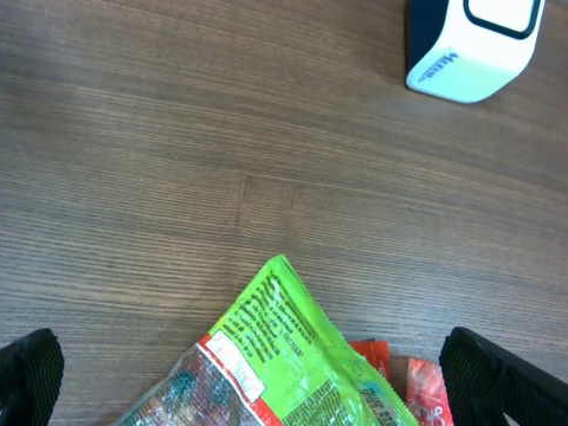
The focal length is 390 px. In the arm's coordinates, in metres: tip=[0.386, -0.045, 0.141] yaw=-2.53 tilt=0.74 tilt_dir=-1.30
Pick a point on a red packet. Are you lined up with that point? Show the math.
Red packet: at (425, 392)
Spot straight below the gripper: (178, 323)
Offset right in the picture ≈ 0.166 m
Offset up in the picture ≈ -0.046 m
Picture right, in the arm's axes = (cos(yaw), sin(yaw)) = (cos(-2.53), sin(-2.53)) = (-0.819, -0.574)
Picture up, in the arm's axes = (-sin(yaw), cos(yaw)) = (0.574, -0.819)
Move = offset right × picture right + offset up × picture up = 0.166 × (-0.819, -0.574) + (-0.046) × (0.574, -0.819) = (-0.162, -0.058) m
Goal = tip + move = (0.386, -0.045) + (-0.162, -0.058) = (0.224, -0.103) m
Length of the move = √((-0.162)² + (-0.058)²) = 0.172 m
Lined up (within 0.02 m)? 0.172 ≥ 0.02, so no
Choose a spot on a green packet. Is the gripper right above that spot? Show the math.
Green packet: at (272, 372)
Spot straight below the gripper: (178, 323)
Offset right in the picture ≈ 0.054 m
Offset up in the picture ≈ -0.027 m
Picture right, in the arm's axes = (cos(yaw), sin(yaw)) = (cos(-2.53), sin(-2.53)) = (-0.819, -0.574)
Picture up, in the arm's axes = (-sin(yaw), cos(yaw)) = (0.574, -0.819)
Move = offset right × picture right + offset up × picture up = 0.054 × (-0.819, -0.574) + (-0.027) × (0.574, -0.819) = (-0.060, -0.009) m
Goal = tip + move = (0.386, -0.045) + (-0.060, -0.009) = (0.326, -0.054) m
Length of the move = √((-0.060)² + (-0.009)²) = 0.061 m
Lined up (within 0.02 m)? 0.061 ≥ 0.02, so no
